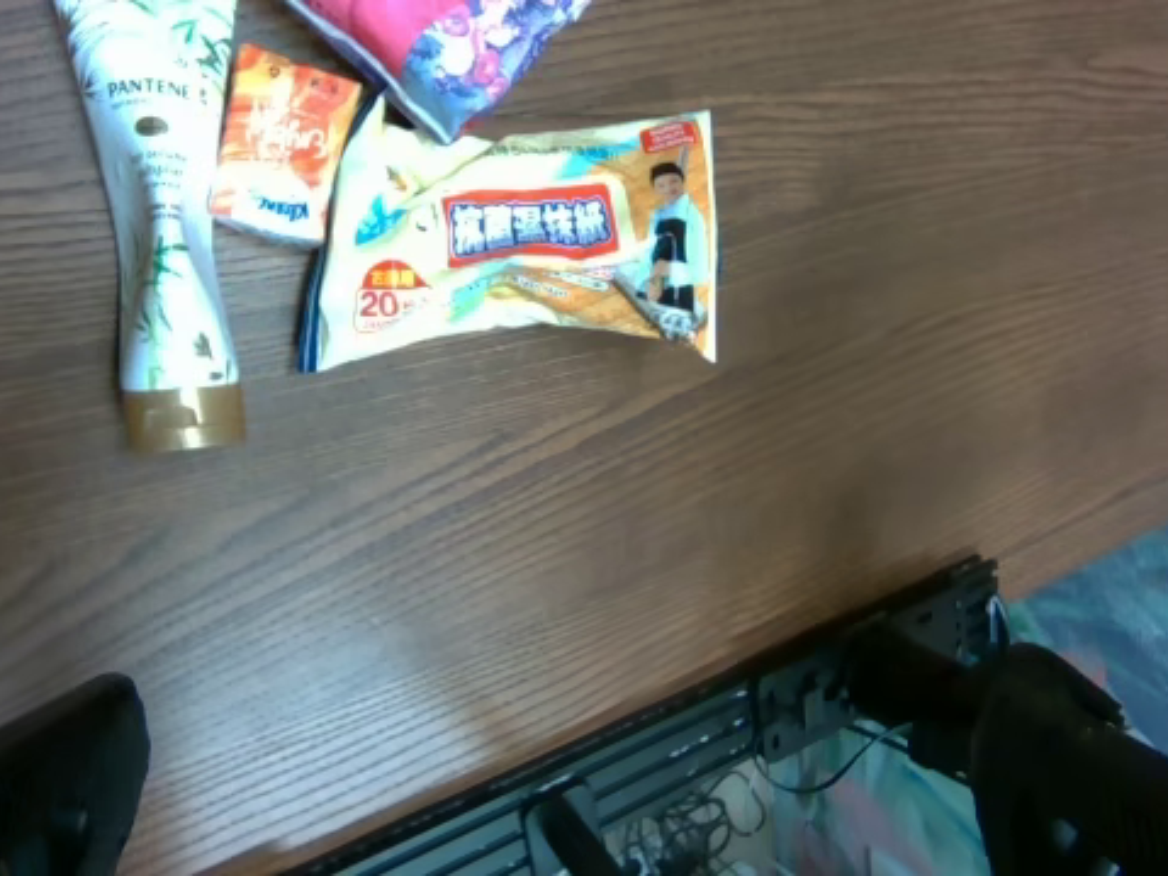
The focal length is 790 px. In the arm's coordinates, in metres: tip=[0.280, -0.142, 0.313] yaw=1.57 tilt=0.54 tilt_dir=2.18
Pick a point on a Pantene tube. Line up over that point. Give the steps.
Pantene tube: pixel (166, 242)
Spot straight below the gripper: (248, 411)
Gap right in the image: about -0.033 m
Gap up in the image: about 0.074 m
Image right, in the arm's axes = (cos(yaw), sin(yaw)) = (cos(1.57), sin(1.57)) = (0.001, 1.000)
Image up, in the arm's axes = (-sin(yaw), cos(yaw)) = (-1.000, 0.001)
Move = gap right * image right + gap up * image up = -0.033 * (0.001, 1.000) + 0.074 * (-1.000, 0.001) = (-0.074, -0.033) m
Goal = tip + move = (0.280, -0.142) + (-0.074, -0.033) = (0.206, -0.175) m
Length of the move = sqrt((-0.074)^2 + (-0.033)^2) = 0.081 m
Lined up to begin with (within 0.02 m)? 0.081 >= 0.02, so no
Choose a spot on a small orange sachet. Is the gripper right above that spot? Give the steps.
Small orange sachet: pixel (281, 142)
Spot straight below the gripper: (248, 411)
Gap right in the image: about 0.016 m
Gap up in the image: about 0.121 m
Image right, in the arm's axes = (cos(yaw), sin(yaw)) = (cos(1.57), sin(1.57)) = (0.001, 1.000)
Image up, in the arm's axes = (-sin(yaw), cos(yaw)) = (-1.000, 0.001)
Move = gap right * image right + gap up * image up = 0.016 * (0.001, 1.000) + 0.121 * (-1.000, 0.001) = (-0.121, 0.016) m
Goal = tip + move = (0.280, -0.142) + (-0.121, 0.016) = (0.159, -0.126) m
Length of the move = sqrt((-0.121)^2 + 0.016^2) = 0.122 m
Lined up (within 0.02 m)? 0.122 >= 0.02, so no
